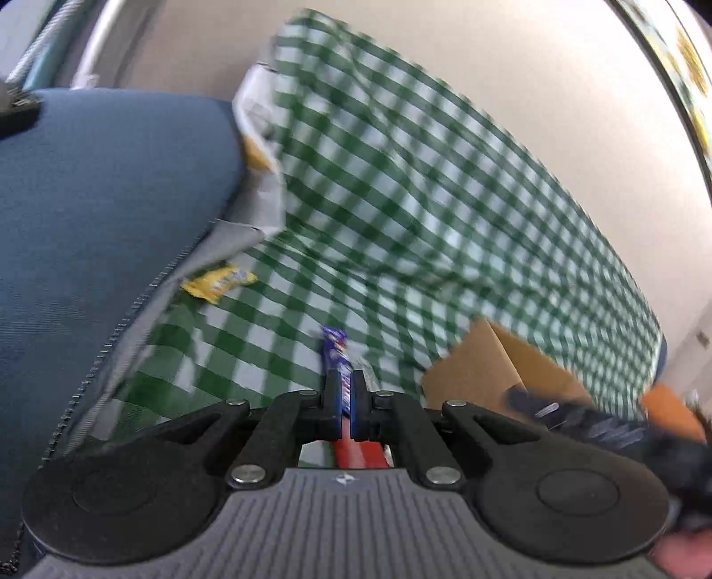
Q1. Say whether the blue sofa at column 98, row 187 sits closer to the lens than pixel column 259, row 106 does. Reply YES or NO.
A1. YES

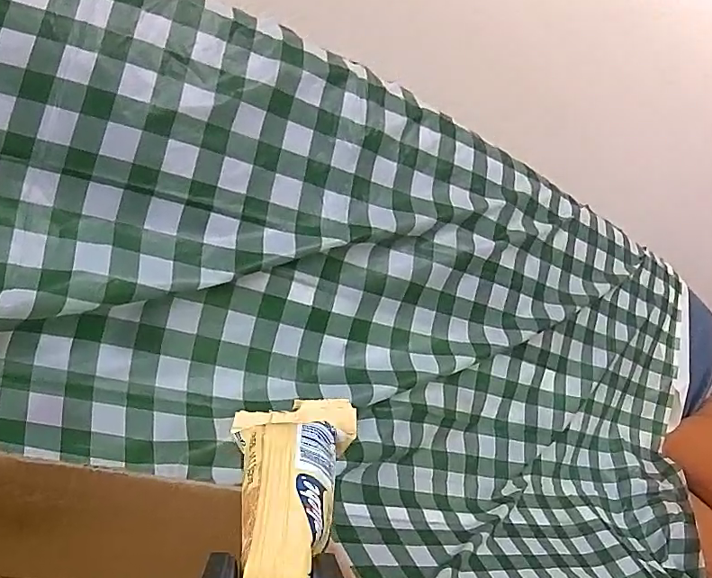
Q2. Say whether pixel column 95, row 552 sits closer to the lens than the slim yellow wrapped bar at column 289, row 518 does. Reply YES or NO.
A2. NO

